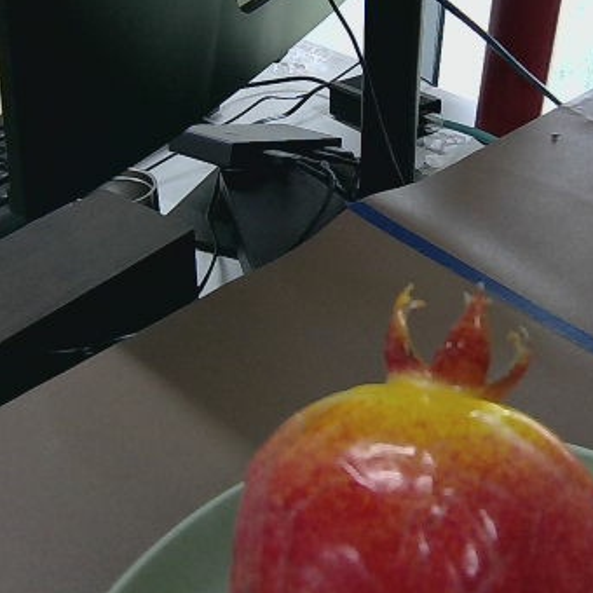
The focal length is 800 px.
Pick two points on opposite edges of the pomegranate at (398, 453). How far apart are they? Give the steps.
Actual size ~ 6.0 cm
Edge pixels: (257, 453), (571, 453)
Apparent size = 571 - 257 = 314 px
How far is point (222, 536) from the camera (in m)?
0.232
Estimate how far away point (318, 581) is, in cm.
12.9
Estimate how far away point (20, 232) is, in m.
0.470
